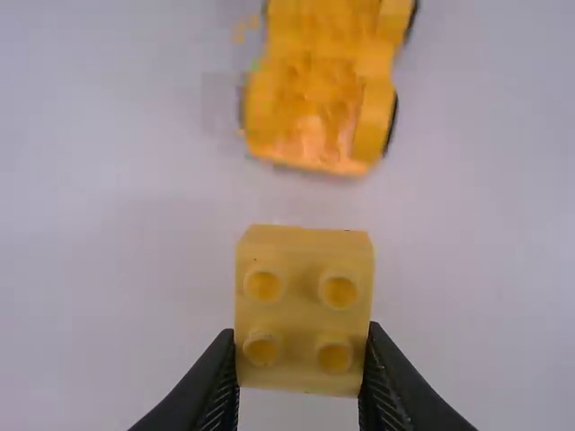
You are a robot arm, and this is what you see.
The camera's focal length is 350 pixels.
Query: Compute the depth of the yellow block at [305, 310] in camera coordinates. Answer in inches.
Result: 3.2 inches
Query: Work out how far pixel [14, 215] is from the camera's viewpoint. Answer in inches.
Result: 6.8 inches
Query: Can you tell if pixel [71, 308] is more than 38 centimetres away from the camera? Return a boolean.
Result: false
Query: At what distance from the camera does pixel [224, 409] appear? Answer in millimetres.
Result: 76 millimetres
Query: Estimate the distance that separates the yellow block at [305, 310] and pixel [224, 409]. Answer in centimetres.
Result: 2.8 centimetres
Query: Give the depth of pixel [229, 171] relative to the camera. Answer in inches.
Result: 6.5 inches
